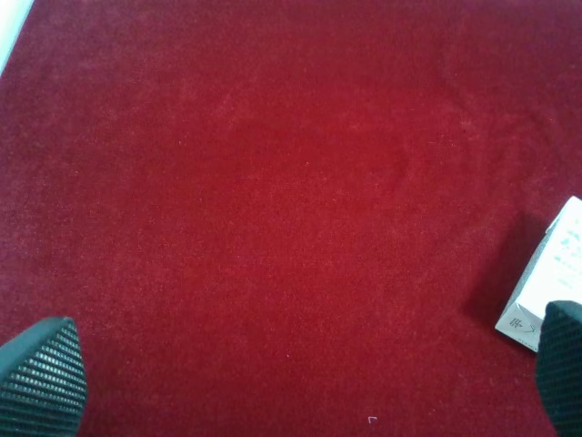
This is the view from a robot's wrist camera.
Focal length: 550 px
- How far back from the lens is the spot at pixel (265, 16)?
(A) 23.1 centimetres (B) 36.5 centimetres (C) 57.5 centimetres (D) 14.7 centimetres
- C
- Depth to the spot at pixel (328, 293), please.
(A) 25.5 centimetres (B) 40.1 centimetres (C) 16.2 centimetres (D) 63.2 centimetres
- B
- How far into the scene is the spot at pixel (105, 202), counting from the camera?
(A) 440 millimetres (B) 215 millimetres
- A
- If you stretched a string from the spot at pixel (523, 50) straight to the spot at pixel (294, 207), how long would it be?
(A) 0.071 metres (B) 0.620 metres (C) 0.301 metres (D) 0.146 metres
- C
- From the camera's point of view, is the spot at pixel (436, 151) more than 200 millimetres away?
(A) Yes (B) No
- A
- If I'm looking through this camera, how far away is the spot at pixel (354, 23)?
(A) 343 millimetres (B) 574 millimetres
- B
